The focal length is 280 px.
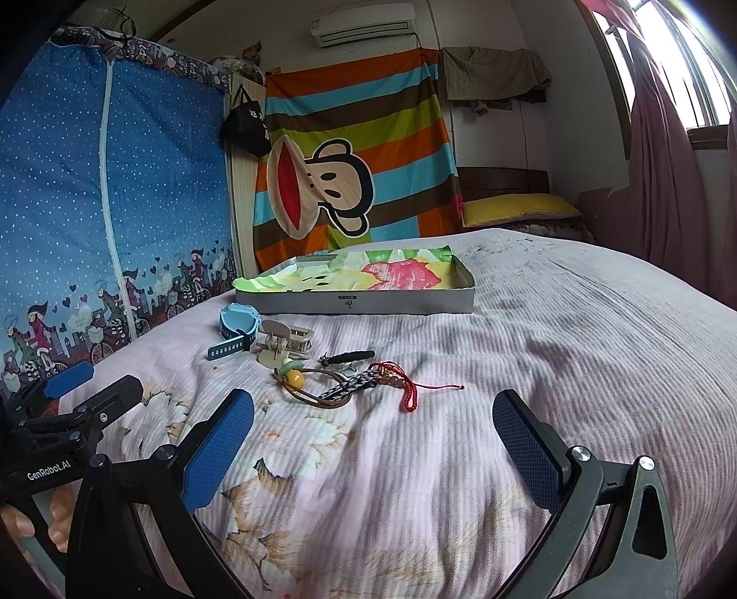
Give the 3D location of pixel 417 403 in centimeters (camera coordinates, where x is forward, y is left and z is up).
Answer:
(20.4, -3.6, -7.0)

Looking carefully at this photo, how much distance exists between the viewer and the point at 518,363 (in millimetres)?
227

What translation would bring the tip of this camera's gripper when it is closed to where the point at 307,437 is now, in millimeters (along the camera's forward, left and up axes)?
(41, 43, -47)

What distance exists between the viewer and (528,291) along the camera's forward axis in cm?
33.9

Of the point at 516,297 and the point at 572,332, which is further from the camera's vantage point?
the point at 516,297

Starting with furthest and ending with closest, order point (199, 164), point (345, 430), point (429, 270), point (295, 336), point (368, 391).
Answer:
point (199, 164) > point (429, 270) > point (295, 336) > point (368, 391) > point (345, 430)

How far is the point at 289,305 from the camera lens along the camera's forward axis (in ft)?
1.24

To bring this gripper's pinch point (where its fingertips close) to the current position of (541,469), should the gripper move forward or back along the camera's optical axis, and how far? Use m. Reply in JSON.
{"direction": "back", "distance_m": 0.065}

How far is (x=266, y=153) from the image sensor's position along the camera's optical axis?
56.92 inches

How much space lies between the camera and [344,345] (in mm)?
324

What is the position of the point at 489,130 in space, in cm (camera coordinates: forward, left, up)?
(150.9, -80.5, 121.8)

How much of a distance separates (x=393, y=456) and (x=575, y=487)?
0.423 ft

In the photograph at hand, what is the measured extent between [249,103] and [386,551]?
172.5 cm

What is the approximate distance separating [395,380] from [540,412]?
120mm

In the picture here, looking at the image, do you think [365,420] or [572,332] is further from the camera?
[572,332]

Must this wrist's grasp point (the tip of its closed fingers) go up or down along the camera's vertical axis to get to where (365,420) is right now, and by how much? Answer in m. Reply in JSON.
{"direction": "down", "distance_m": 0.041}

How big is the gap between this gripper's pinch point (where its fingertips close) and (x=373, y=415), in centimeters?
7.5

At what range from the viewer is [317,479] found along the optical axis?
0.472 ft

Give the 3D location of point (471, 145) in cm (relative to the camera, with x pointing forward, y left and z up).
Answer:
(157.5, -67.5, 110.2)

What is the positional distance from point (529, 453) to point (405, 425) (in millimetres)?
121

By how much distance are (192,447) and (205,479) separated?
11 mm

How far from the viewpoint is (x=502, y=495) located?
4.95 inches

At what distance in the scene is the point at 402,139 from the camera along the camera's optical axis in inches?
61.81

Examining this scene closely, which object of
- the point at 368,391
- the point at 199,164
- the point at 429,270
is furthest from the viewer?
the point at 199,164

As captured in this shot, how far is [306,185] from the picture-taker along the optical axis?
1532mm

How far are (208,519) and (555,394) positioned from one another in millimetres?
246

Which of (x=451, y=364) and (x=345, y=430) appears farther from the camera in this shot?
(x=451, y=364)
